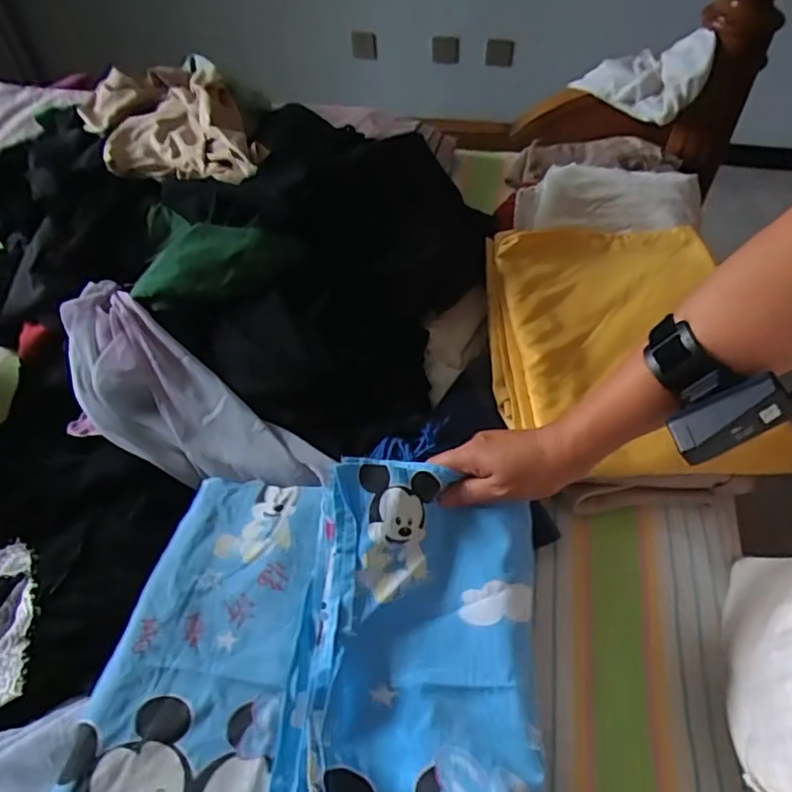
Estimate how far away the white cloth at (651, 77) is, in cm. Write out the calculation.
Edges: (567, 87), (716, 37)
Actual size ≈ 27.8 cm
Size in pixels = √((716 - 567)² + (87 - 37)²) = 157 px
Focal length ≈ 590 px
Distance from the camera = focal length × actual size / size in pixels = 590 × 27.8 / 157 = 104.5 cm
